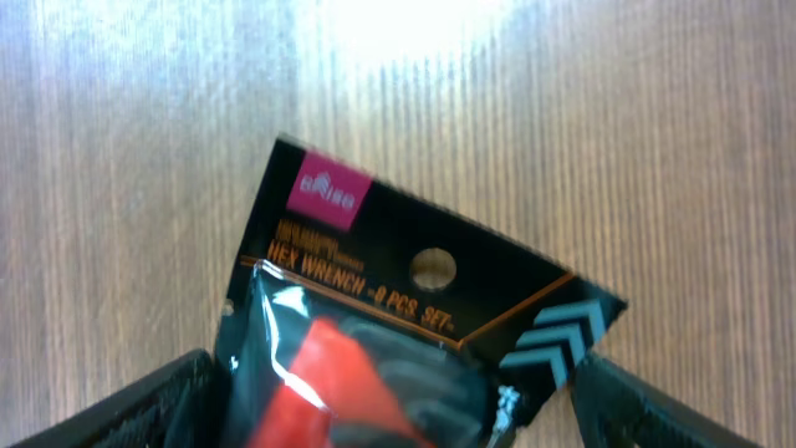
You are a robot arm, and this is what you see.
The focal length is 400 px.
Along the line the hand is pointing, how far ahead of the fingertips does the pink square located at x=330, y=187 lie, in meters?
0.010 meters
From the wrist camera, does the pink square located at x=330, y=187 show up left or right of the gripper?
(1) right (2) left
2
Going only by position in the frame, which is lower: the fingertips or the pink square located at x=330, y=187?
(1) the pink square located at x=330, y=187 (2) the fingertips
2
